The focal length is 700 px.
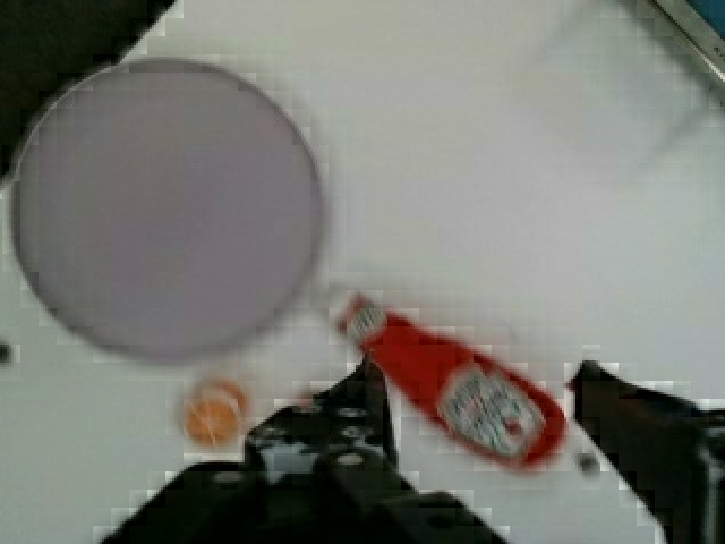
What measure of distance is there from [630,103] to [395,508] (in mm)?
547

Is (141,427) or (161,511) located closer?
(161,511)

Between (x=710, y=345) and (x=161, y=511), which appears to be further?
(x=710, y=345)

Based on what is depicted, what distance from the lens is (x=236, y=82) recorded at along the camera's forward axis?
553mm

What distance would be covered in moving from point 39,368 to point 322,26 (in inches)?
14.20

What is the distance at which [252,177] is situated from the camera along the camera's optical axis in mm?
553

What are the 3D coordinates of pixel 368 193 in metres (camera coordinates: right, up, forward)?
(0.005, 0.064, 0.572)

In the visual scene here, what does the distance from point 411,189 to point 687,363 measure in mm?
266

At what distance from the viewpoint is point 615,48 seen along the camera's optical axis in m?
0.560

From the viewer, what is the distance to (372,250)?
56.7 cm

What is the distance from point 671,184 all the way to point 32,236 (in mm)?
510

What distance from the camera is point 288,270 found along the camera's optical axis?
558mm

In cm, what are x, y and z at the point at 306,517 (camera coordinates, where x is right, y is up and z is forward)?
(-0.8, -3.6, 10.3)

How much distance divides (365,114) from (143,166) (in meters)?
0.181

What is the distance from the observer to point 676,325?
57.6cm

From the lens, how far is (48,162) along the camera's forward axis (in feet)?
1.759

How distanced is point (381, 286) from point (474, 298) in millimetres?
75

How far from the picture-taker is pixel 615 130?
566mm

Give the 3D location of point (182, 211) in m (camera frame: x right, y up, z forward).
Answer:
(-0.142, 0.047, 0.548)

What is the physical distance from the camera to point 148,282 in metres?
0.549

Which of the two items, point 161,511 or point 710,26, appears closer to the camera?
point 161,511
